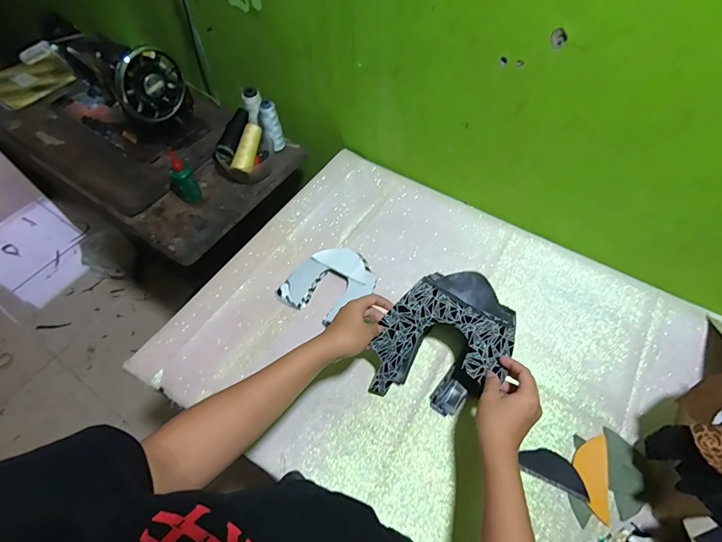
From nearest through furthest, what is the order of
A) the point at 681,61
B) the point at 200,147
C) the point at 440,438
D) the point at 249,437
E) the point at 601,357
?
1. the point at 249,437
2. the point at 681,61
3. the point at 440,438
4. the point at 601,357
5. the point at 200,147

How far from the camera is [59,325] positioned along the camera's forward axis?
146.2cm

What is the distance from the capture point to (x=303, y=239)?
2.442 ft

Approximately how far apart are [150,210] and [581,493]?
2.964 ft

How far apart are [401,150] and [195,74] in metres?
0.635

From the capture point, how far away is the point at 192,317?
0.654 meters

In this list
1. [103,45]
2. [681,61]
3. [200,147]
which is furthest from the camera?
[200,147]

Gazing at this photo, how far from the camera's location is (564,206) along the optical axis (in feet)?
2.172

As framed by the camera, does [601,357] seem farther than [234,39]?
No

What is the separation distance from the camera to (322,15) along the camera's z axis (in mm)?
691

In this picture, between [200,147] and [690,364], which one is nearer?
[690,364]

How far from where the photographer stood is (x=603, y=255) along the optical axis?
26.62 inches

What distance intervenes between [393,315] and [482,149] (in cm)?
34.7

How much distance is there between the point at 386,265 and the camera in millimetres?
720

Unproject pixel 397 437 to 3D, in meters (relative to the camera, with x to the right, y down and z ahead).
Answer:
(0.054, 0.243, 0.557)

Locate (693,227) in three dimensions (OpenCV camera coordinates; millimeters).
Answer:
(476, -62, 545)

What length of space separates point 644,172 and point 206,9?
90.0 cm

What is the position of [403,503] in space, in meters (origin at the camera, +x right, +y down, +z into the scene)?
(0.057, 0.313, 0.513)

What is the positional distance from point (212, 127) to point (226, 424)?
30.10 inches

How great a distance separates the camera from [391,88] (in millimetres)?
710

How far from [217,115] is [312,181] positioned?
0.359 m

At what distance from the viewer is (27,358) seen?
55.32 inches

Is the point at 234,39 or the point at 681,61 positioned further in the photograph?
the point at 234,39
